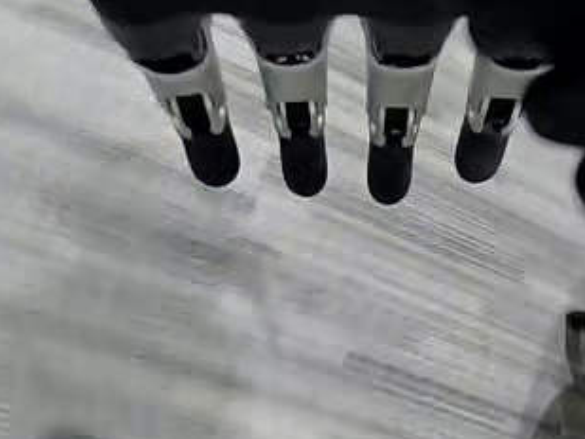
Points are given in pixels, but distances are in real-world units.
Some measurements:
The vector from the spot at (x=426, y=320) to the spot at (x=409, y=438) has a length of 5.1 in.
The z-distance from the camera to the spot at (x=409, y=438) is 23.2 in.
The spot at (x=483, y=405) lies at a distance from the spot at (x=99, y=303) of about 16.1 in.
Comparing how far the spot at (x=413, y=186) and the spot at (x=99, y=303) are from the camera, the nearer is the spot at (x=99, y=303).
The depth of the spot at (x=8, y=237) is 22.5 in.
Straight-line distance, the spot at (x=413, y=186) to the spot at (x=8, y=237): 15.9 in.
Looking through the camera, the spot at (x=426, y=320) is about 24.9 in away.
By my estimate, the spot at (x=8, y=273) is 22.1 in from the camera.
